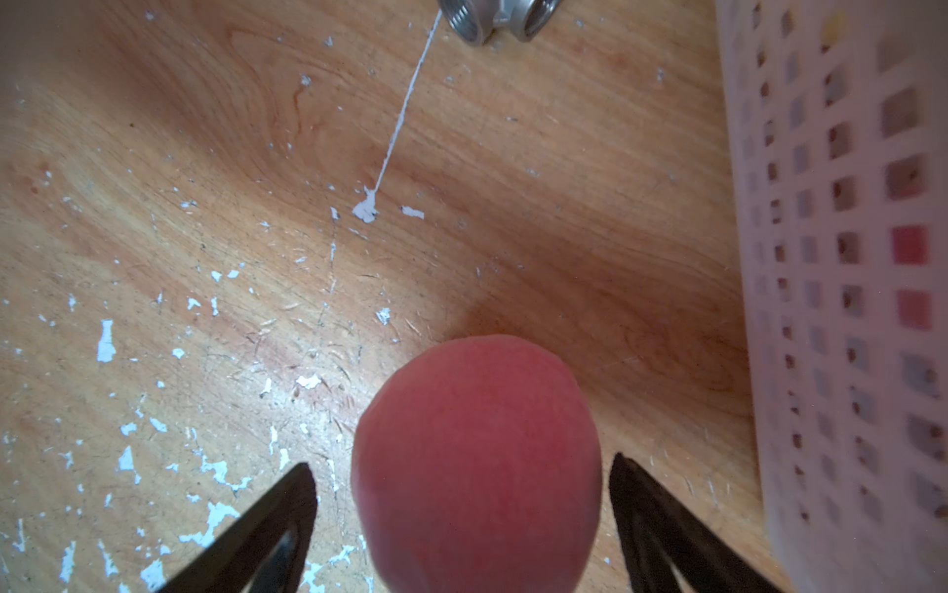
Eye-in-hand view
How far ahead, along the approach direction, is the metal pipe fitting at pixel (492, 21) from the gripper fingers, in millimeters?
94
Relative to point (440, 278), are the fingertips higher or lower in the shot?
lower
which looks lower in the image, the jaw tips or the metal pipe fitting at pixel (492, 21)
the jaw tips
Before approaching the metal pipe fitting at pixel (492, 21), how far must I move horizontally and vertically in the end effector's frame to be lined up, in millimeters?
9 to the right, 117 up
